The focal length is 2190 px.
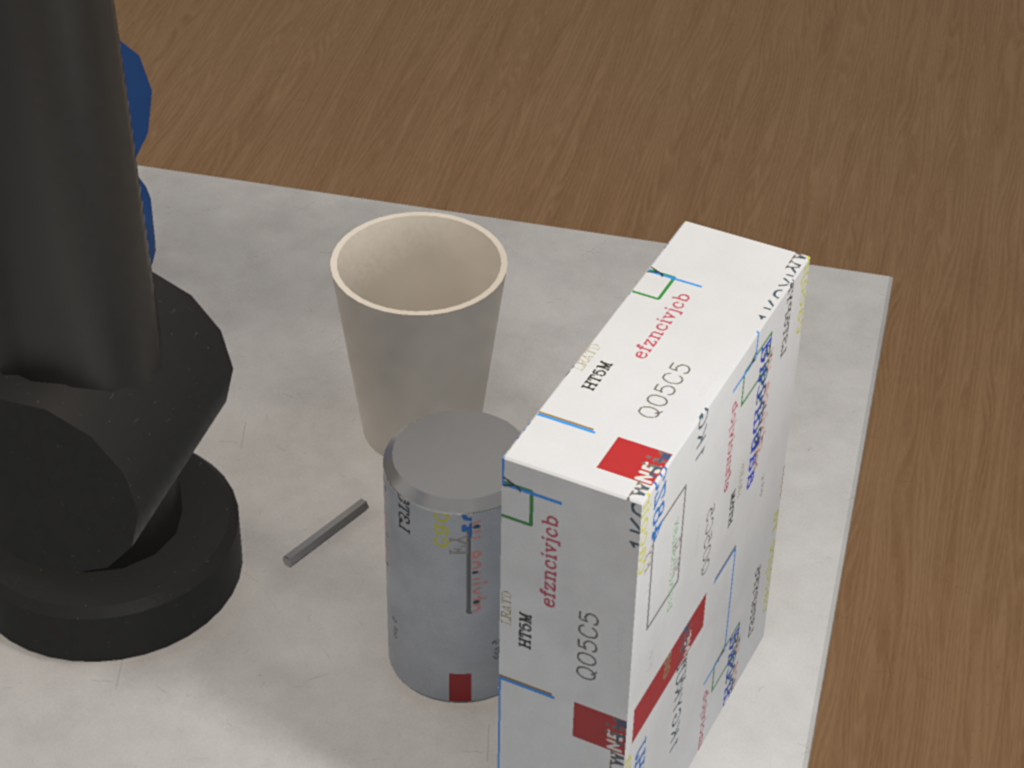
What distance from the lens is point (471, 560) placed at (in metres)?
0.918

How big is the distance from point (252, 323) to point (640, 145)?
1544 mm

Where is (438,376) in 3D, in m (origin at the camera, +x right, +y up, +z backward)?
(-0.036, 0.004, -1.060)

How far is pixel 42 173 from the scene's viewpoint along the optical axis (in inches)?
33.77

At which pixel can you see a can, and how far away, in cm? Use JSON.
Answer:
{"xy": [445, 552], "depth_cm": 91.5}

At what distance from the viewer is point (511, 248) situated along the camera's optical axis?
49.30 inches

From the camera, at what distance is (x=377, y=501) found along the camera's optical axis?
1.082m

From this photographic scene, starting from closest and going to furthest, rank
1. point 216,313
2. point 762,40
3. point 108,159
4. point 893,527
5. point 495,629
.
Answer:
point 108,159 < point 495,629 < point 216,313 < point 893,527 < point 762,40

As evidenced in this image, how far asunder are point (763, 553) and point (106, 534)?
0.286m

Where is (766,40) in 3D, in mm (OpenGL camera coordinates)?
(336, 454, -2890)

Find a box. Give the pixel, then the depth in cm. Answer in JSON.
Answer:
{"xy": [649, 513], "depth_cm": 77.2}

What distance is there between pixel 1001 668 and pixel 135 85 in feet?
3.766

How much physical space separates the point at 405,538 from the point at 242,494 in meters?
0.185

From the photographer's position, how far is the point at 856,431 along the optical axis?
1.129m

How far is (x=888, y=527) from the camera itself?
2.150 metres

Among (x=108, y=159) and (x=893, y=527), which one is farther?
(x=893, y=527)

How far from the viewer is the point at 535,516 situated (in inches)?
31.01

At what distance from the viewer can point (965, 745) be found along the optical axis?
192.9cm

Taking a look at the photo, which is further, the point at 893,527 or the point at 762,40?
the point at 762,40
